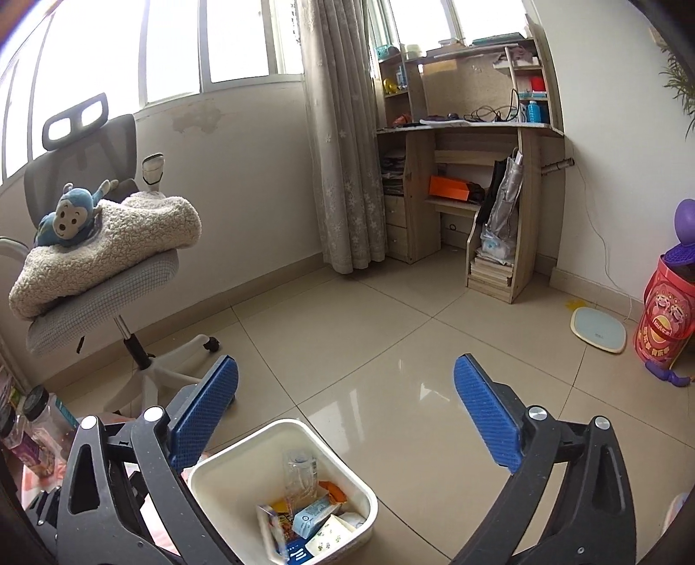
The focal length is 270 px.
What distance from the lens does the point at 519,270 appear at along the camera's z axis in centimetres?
92.2

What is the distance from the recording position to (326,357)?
0.888m

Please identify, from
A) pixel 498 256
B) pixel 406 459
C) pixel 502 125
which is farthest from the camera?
pixel 498 256

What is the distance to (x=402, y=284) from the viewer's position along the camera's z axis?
1.244m

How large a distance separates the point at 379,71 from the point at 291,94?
60.1 centimetres

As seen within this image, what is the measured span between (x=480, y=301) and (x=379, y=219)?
0.629 meters

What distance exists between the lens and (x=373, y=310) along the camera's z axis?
1.091 m

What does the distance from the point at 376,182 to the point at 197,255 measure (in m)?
0.933

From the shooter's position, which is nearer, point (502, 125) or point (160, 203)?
point (160, 203)

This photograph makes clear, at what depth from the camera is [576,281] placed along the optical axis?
0.879 m

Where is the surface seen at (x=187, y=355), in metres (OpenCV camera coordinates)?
(-0.590, 0.264, 0.837)

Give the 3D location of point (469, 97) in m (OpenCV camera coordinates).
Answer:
(0.645, -0.990, 1.055)

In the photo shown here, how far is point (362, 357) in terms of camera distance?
2.842 ft

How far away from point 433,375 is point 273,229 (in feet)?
3.369

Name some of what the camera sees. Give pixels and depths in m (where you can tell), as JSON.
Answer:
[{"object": "red tub", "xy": [663, 322]}, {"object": "wooden desk", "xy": [474, 174], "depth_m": 1.198}, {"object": "scale", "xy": [600, 328]}]

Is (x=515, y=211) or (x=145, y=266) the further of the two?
(x=515, y=211)

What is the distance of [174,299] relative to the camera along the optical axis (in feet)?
3.646

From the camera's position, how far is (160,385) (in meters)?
0.665
